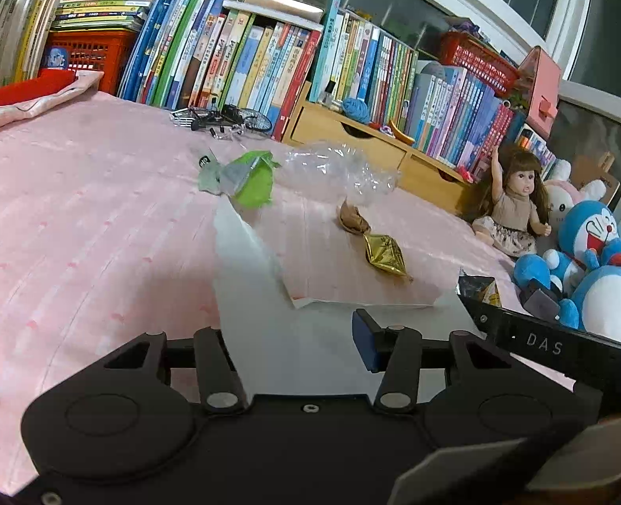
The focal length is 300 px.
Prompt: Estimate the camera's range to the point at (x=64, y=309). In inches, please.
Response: Looks like 4.4 inches.

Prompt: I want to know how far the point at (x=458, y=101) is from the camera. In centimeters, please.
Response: The depth is 53.9 centimeters.

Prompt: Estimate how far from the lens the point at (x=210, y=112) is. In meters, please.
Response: 0.447 meters.

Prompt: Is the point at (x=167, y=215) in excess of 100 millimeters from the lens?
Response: yes

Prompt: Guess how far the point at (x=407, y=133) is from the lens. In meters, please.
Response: It's roughly 0.594 meters from the lens.

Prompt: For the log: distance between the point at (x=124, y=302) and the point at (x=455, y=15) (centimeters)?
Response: Around 92.1 centimeters, point to point.

